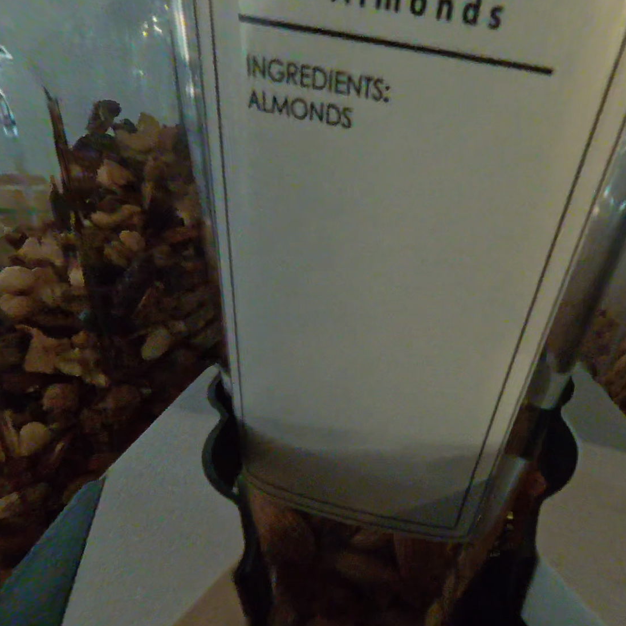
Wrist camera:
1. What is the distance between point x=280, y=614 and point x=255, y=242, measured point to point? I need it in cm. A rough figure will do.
12
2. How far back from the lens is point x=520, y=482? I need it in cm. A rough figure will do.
10
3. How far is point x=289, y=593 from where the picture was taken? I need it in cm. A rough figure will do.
13
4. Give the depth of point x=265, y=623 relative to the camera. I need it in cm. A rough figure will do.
14
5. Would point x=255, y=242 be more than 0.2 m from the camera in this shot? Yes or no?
no
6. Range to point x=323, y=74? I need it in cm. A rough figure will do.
6
